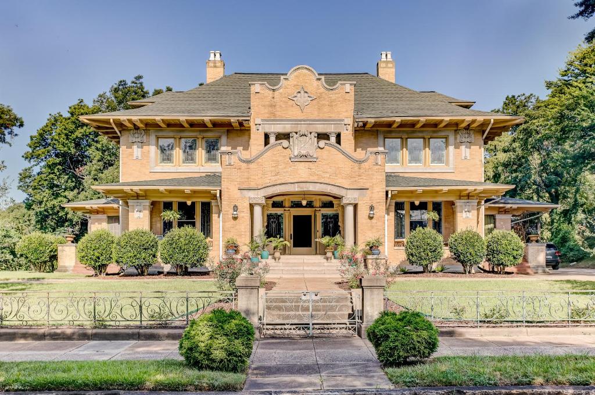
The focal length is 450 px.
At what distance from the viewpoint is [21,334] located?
9711 mm

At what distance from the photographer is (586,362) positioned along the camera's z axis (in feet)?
24.3

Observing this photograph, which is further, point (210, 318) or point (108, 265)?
point (108, 265)

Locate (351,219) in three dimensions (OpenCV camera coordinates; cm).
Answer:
(255, 102, 2133)

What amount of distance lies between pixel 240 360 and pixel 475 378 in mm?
3571

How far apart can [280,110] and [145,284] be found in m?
11.3

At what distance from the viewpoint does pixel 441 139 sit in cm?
2534

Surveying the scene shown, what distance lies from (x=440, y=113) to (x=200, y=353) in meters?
20.6

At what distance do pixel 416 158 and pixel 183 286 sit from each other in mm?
14825

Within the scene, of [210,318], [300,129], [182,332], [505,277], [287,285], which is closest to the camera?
[210,318]

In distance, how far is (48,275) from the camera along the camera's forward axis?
74.3 ft

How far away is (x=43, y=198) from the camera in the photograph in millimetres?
43469

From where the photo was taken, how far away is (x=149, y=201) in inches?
901

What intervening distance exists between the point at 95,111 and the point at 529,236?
40896 mm

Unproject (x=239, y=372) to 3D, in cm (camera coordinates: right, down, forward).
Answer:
(-92, 279, 725)

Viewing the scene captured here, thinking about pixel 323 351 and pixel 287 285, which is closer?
pixel 323 351

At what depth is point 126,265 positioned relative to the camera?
2073cm

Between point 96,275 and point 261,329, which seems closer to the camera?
point 261,329

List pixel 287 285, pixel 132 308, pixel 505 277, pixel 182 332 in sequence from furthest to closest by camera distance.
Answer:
pixel 505 277 → pixel 287 285 → pixel 132 308 → pixel 182 332

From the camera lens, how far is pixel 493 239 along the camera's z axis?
20.8m

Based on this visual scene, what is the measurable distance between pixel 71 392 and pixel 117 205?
20432mm

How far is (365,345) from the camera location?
9.20 metres

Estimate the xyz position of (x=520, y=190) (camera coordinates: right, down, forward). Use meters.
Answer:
(19.39, -0.58, 39.47)
